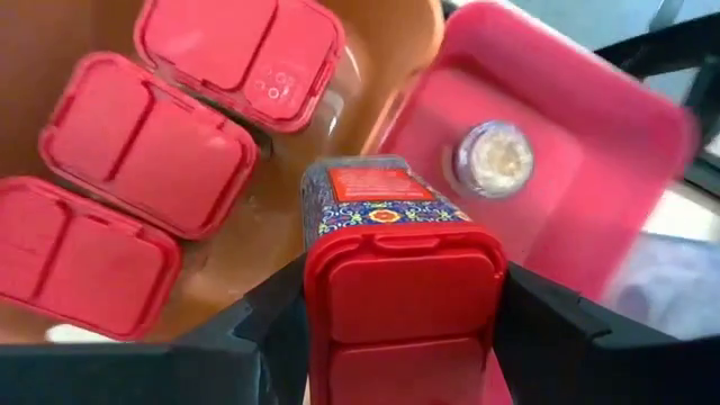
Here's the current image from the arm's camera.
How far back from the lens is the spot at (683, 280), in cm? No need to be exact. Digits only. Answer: 17
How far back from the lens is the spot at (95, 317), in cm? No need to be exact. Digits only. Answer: 14
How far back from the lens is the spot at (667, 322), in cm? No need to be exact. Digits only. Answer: 17
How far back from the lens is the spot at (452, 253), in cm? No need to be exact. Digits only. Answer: 8
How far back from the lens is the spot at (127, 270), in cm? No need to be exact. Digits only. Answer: 14
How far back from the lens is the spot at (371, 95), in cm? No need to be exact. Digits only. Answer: 20
